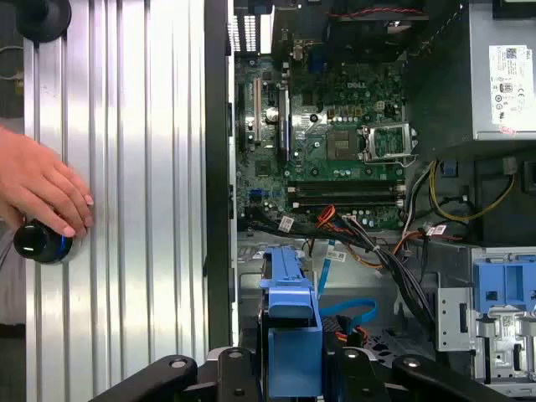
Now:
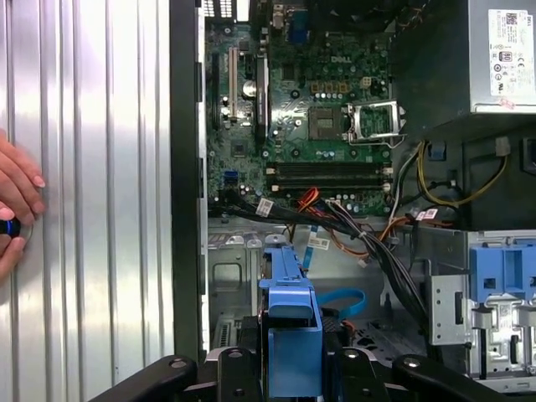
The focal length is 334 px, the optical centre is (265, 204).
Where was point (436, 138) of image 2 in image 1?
[447, 157]
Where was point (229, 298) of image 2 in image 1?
[253, 305]
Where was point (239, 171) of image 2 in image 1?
[263, 189]
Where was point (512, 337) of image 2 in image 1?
[515, 345]
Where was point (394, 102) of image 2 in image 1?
[406, 124]
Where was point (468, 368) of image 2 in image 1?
[473, 373]
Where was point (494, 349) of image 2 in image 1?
[498, 357]
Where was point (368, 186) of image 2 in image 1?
[383, 202]
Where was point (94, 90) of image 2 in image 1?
[134, 118]
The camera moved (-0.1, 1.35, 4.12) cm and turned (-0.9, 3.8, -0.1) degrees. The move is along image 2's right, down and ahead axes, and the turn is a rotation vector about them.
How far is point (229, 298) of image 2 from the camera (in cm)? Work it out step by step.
In image 1: (253, 305)
Lens distortion: small
Corrected for the turn = (253, 305) rotated by (0.9, -3.8, 0.1) degrees = (231, 300)
Disparity in x = 231 - 229 = 2 px, too small to triangulate
Depth ≈ 42.7 cm
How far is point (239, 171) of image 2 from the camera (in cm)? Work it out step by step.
In image 1: (263, 189)
Lens distortion: small
Corrected for the turn = (263, 189) rotated by (0.9, -3.8, 0.1) degrees = (241, 184)
Disparity in y = 184 - 171 = 13 px
Pixels from centre = 184 - 204 = -20 px
Depth = (focal length × move down - pixels from centre × move ahead) / disparity = (334 × 1.35 - (-20) × 4.12) / 13 = (450.9 - (-82.4)) / 13 = 533.3 / 13 = 41.0 cm
